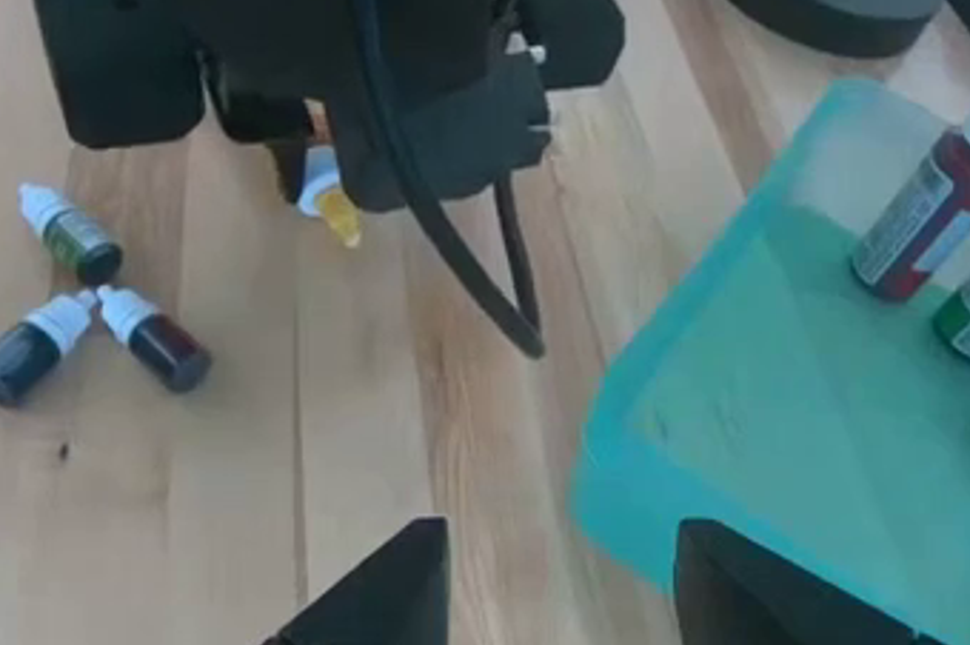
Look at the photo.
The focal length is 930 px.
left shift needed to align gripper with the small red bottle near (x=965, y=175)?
No.

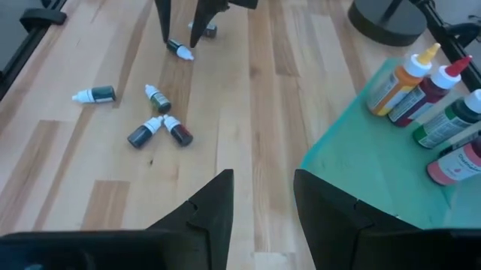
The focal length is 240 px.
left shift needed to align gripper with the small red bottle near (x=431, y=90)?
No.

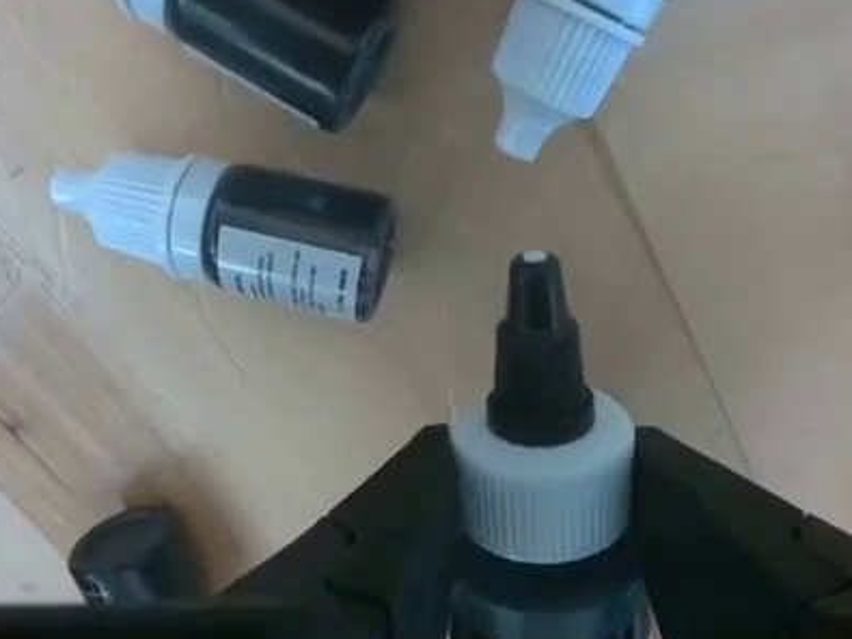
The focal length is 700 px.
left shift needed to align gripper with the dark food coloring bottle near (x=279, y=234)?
Yes.

